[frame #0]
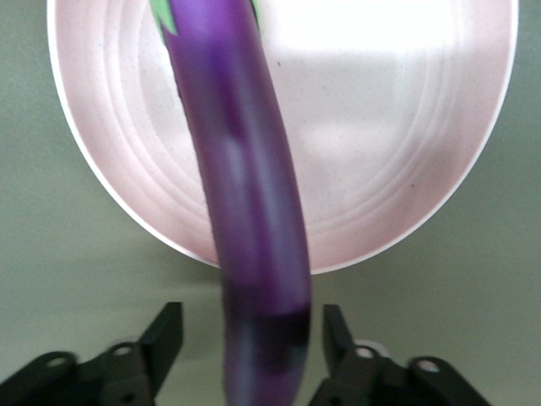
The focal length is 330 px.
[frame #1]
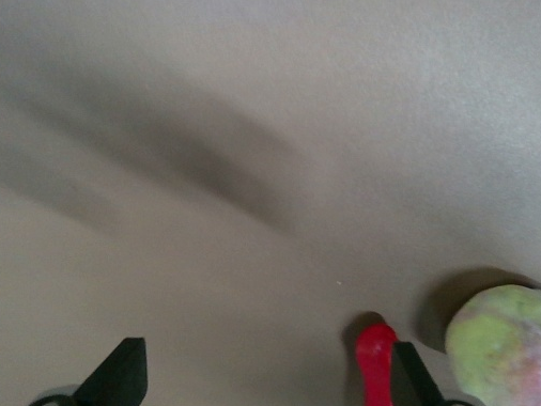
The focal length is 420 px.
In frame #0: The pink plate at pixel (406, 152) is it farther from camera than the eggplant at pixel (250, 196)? yes
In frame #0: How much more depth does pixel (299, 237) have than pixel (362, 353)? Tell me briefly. By about 1.1 inches.
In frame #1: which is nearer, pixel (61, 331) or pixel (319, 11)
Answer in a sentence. Pixel (319, 11) sits closer.
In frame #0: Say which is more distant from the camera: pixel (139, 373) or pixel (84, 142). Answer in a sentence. Pixel (84, 142) is more distant.
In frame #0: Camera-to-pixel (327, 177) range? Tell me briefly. Approximately 7.1 inches.
